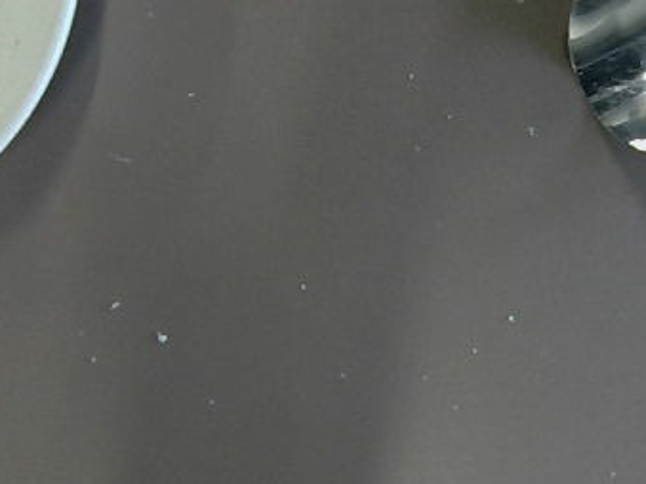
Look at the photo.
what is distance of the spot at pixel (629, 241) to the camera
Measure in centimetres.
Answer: 28.4 cm
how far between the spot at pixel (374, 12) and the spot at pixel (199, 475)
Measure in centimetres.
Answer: 16.9 cm
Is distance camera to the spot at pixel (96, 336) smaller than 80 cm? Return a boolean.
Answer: true
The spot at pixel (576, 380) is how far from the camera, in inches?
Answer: 11.4 in
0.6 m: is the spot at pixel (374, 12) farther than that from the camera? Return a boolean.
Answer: false
